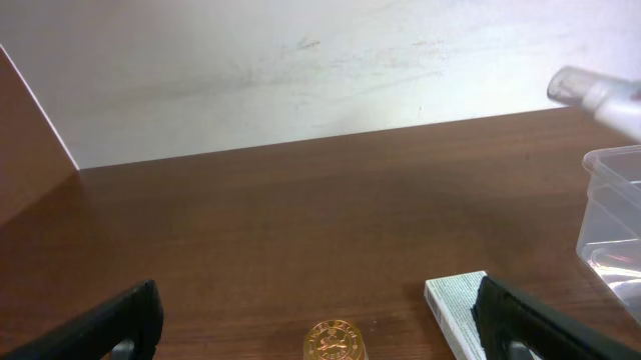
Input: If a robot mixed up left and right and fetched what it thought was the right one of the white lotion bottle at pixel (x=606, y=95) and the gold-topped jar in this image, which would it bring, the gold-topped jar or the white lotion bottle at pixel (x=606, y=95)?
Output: The gold-topped jar.
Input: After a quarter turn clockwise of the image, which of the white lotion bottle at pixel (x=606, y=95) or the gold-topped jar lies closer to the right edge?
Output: The white lotion bottle.
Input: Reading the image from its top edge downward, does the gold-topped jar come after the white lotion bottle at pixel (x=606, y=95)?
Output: Yes.
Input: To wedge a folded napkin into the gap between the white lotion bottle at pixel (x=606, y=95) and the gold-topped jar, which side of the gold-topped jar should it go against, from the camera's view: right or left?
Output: Right.
